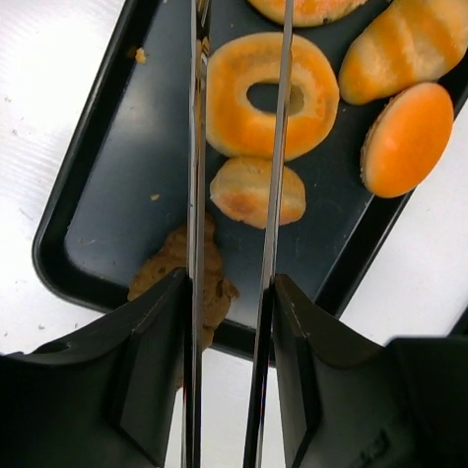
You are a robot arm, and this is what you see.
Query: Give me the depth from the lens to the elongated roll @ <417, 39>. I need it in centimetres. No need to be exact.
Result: 25
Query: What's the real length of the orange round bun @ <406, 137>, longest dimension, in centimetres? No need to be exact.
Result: 8
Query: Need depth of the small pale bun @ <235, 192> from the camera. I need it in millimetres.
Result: 237
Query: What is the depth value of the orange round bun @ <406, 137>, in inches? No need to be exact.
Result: 10
